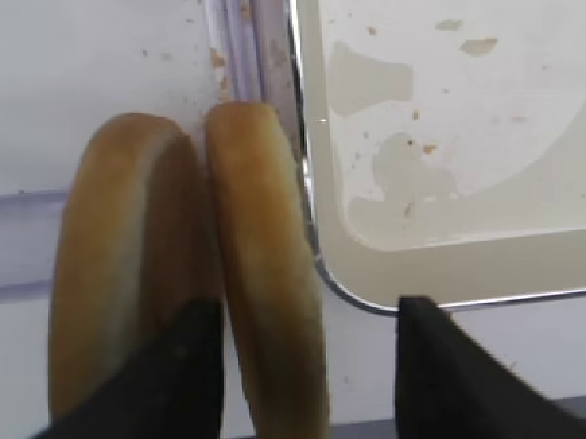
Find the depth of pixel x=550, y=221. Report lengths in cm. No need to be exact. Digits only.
22
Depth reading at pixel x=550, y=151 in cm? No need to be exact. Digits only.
21
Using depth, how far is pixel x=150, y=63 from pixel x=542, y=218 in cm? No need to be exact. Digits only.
14
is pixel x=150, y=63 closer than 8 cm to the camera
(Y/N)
N
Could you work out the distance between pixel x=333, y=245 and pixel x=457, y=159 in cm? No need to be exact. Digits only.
5
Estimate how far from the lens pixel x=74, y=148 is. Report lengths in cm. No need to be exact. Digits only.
20
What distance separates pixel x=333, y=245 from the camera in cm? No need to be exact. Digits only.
21
